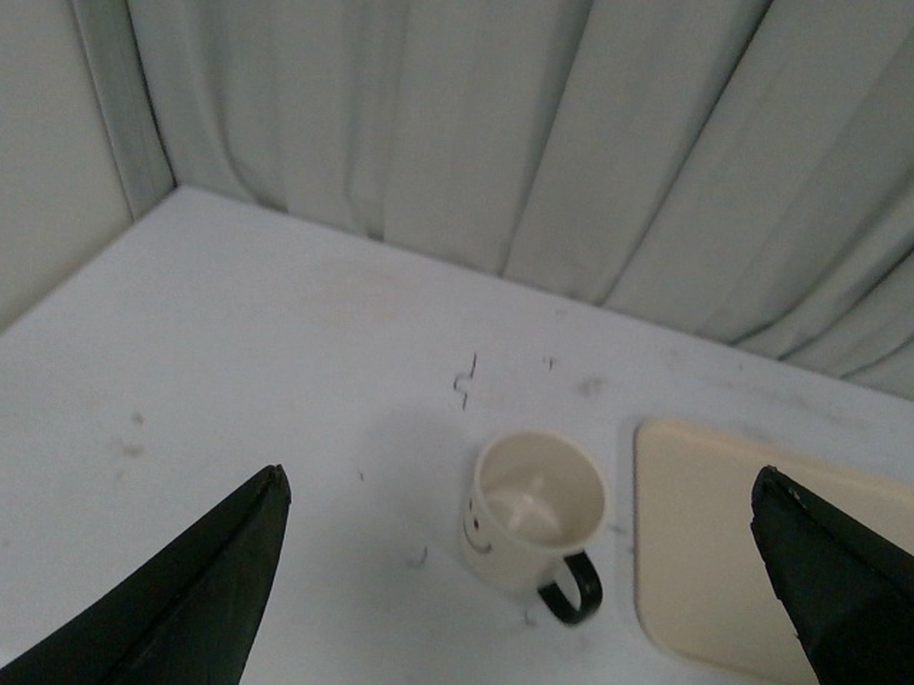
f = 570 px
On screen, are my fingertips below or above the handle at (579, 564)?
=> above
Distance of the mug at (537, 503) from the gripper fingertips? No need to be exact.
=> 37 centimetres
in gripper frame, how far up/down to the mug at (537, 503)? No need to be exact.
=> down by 27 centimetres
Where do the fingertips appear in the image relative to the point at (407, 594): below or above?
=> above
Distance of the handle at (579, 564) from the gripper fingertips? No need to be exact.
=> 28 centimetres
